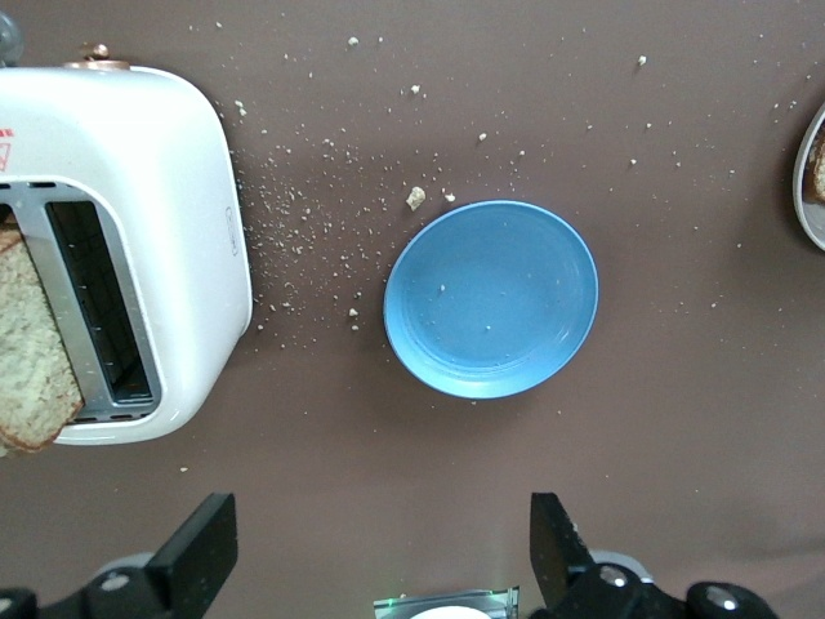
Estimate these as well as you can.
Input: To push the toaster off the farther of the photo's left and right edges, which side of it do I poke, left or right?
A) left B) right
Output: A
Input: Scanning the photo from its left edge to its right, does the centre come before or after the toaster?
A) after B) before
Output: A
